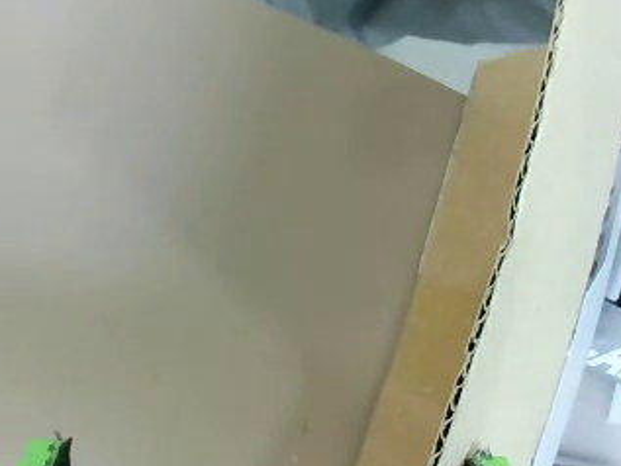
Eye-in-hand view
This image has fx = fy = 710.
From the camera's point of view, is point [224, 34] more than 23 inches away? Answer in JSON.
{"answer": false}
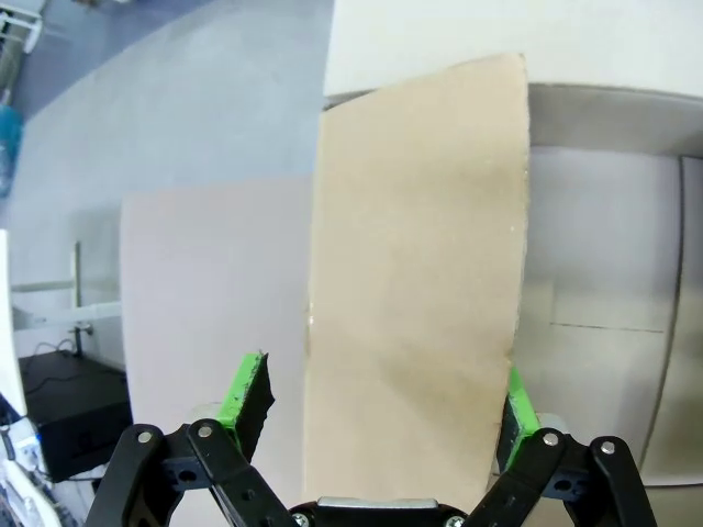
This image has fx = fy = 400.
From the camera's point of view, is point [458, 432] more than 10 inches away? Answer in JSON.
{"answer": false}
